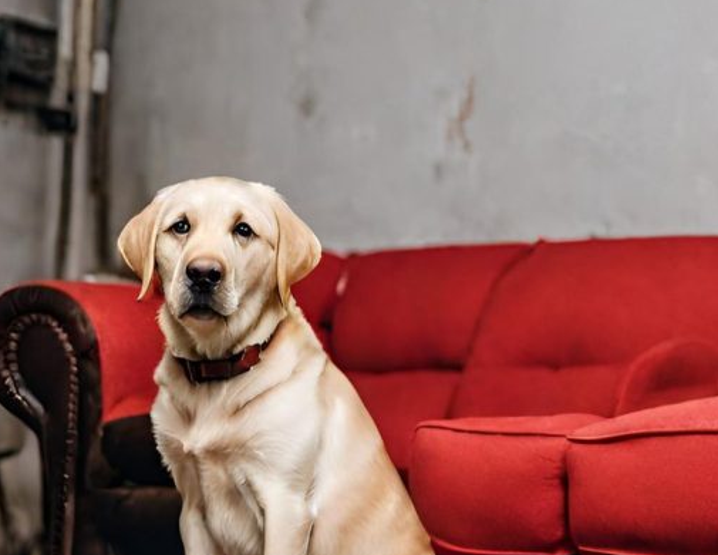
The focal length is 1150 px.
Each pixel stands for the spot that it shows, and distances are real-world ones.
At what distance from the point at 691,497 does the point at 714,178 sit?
4.92ft

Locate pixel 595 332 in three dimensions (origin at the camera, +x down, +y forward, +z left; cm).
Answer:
(12, 260, -52)

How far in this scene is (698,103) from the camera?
3.01 meters

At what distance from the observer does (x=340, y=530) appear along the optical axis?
1.91m

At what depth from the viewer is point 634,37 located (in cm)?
312

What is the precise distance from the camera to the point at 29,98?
12.3ft

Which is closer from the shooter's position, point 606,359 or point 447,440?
point 447,440

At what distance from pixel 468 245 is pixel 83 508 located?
4.24 ft

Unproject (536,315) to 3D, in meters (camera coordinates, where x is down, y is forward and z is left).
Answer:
(0.09, 2.69, -0.40)

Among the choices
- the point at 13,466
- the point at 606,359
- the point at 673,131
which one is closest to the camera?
the point at 606,359

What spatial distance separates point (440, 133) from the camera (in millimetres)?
3415

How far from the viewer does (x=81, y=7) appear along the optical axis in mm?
3985

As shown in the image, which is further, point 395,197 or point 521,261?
point 395,197

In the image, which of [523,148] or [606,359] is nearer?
[606,359]

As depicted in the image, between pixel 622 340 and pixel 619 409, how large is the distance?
48cm

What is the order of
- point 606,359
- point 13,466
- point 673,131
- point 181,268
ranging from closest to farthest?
1. point 181,268
2. point 606,359
3. point 673,131
4. point 13,466

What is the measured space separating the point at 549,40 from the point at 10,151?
5.64 feet

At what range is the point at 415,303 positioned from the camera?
292 cm

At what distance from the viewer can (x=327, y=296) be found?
3132mm

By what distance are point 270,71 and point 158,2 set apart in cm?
60

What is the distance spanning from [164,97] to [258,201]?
2238mm

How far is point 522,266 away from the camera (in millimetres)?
2858

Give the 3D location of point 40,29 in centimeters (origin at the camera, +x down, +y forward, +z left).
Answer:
(-81, 374, 104)
